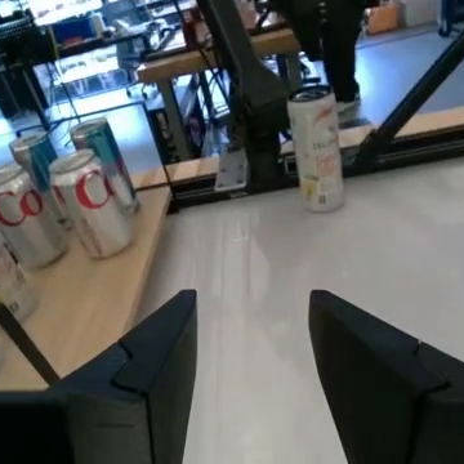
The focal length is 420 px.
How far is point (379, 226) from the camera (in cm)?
50.7
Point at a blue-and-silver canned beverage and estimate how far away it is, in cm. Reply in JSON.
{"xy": [90, 134], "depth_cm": 51.7}
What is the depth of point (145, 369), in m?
0.065
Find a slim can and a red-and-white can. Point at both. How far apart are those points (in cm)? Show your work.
Slim can: pixel (311, 102), depth ≈ 48.1 cm
Red-and-white can: pixel (17, 204), depth ≈ 48.3 cm
Difference in the image plane ≈ 36.0 cm
Depth difference = 48.3 - 48.1 = 0.2 cm
Distance = sqrt(difference in the image plane^2 + depth difference^2) = sqrt(36.0^2 + 0.2^2) = 36.0 cm
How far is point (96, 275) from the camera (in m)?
0.498
